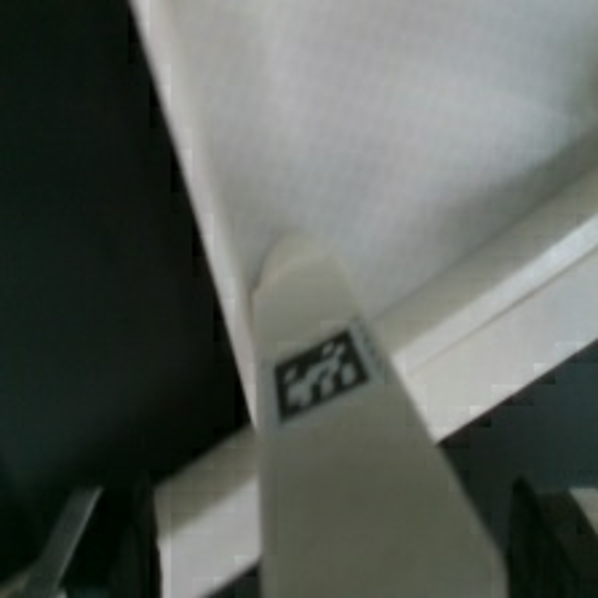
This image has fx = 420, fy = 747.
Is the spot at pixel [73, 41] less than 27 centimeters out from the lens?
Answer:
yes
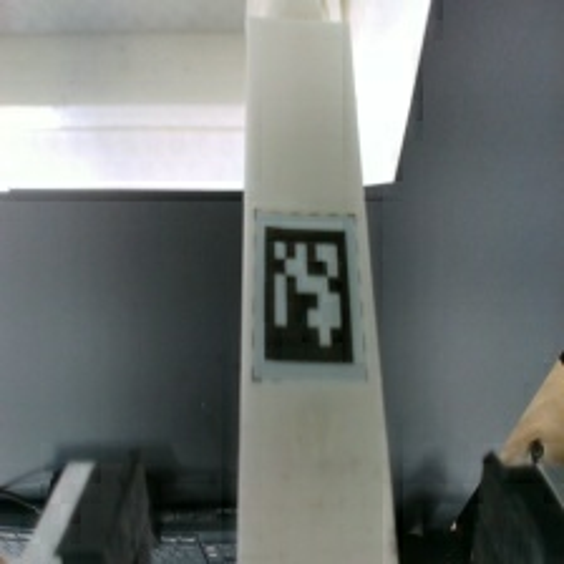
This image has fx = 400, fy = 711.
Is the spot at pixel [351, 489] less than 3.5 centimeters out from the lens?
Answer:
no
